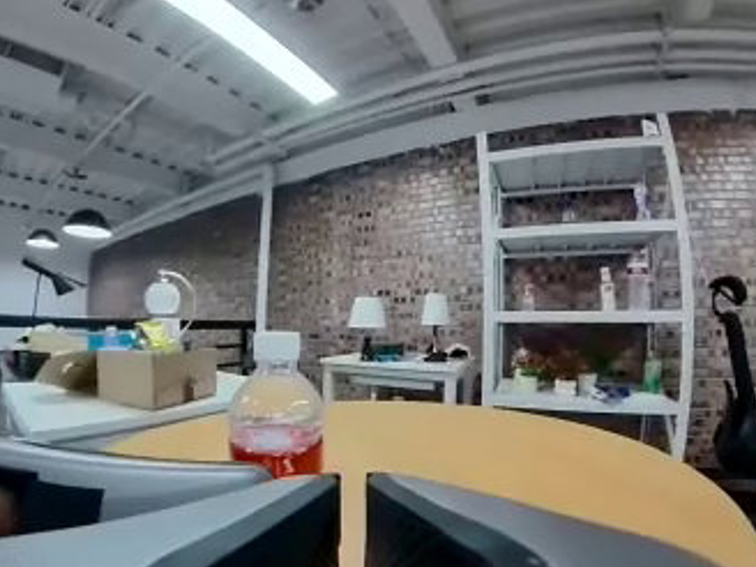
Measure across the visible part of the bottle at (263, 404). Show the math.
True size ≈ 5.8 cm
Opposite edges: (231, 404), (321, 404)
Apparent size = 321 - 231 = 90 px
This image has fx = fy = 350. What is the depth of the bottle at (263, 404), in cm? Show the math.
Distance from the camera = focal length × true size / apparent size = 350 × 5.8 / 90 = 22.6 cm
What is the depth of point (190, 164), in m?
4.04
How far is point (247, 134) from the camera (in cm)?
308.0
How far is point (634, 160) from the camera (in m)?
1.47
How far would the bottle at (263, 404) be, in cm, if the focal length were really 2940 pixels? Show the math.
Distance from the camera = focal length × true size / apparent size = 2940 × 5.8 / 90 = 189.5 cm
